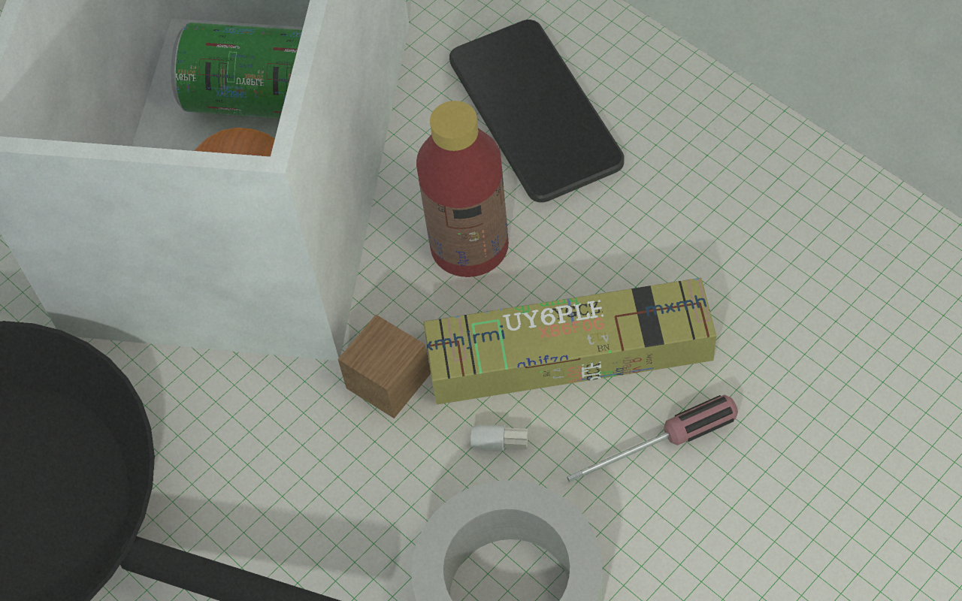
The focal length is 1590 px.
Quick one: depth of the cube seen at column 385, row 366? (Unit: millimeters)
1034 millimetres
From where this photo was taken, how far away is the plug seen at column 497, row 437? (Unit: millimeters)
1033 millimetres
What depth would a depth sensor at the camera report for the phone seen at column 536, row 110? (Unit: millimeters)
1176 millimetres
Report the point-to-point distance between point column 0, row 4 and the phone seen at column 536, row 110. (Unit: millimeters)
450 millimetres
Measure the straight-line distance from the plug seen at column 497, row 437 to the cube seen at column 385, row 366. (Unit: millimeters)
87 millimetres
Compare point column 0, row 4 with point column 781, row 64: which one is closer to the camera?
point column 0, row 4
